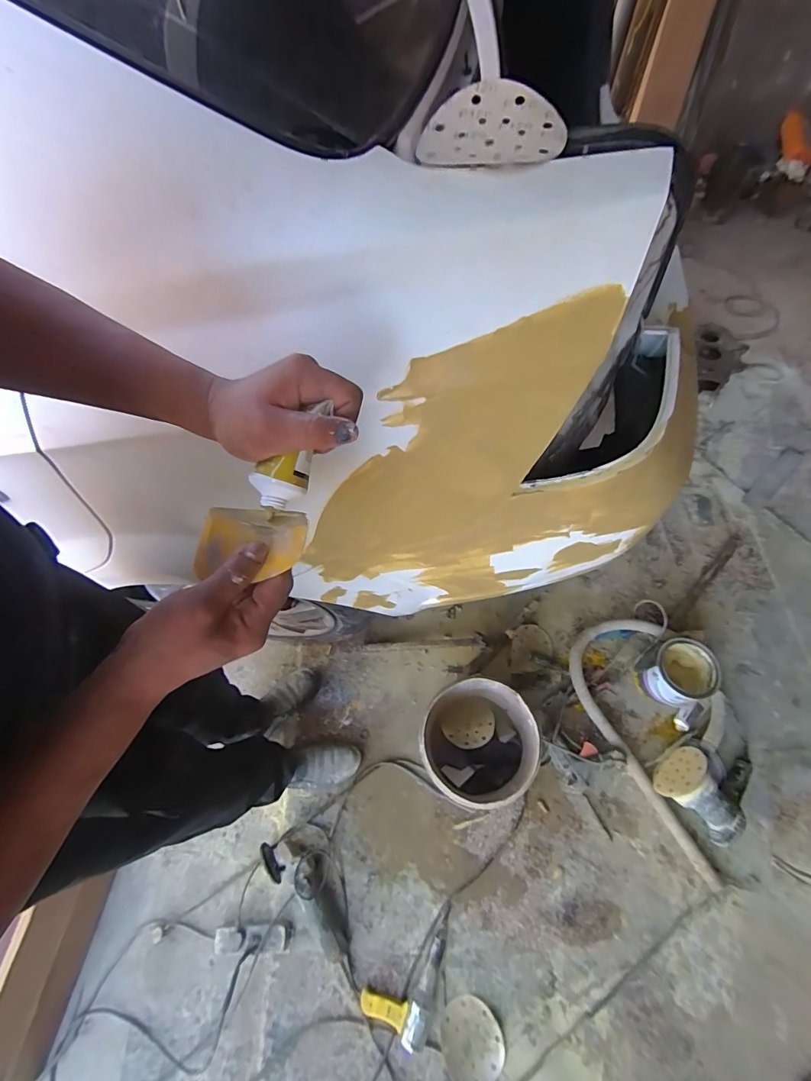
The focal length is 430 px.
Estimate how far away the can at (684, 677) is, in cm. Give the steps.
Edge pixels: (638, 673), (720, 672)
True size ≈ 21.8 cm
Apparent size = √((720 − 638)² + (673 − 672)²) = 82 px
Distance from the camera = focal length × true size ÷ apparent size = 430 × 21.8 ÷ 82 = 114.3 cm
